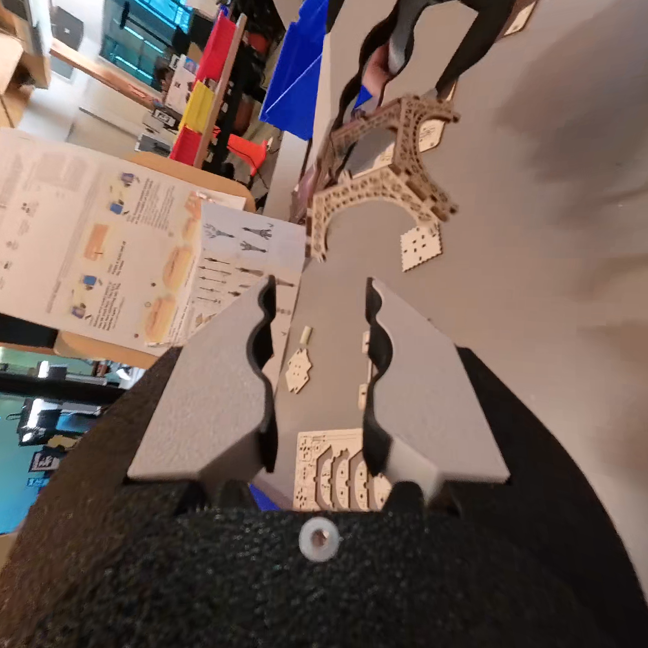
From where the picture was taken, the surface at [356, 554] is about 0.050 metres away.
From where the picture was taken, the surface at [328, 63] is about 0.165 metres away.
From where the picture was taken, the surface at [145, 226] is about 0.526 metres away.
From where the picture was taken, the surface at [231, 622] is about 0.043 metres away.
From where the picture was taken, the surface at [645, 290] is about 0.190 metres away.
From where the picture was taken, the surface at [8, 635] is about 0.045 metres away.
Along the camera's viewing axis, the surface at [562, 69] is 0.262 metres out.
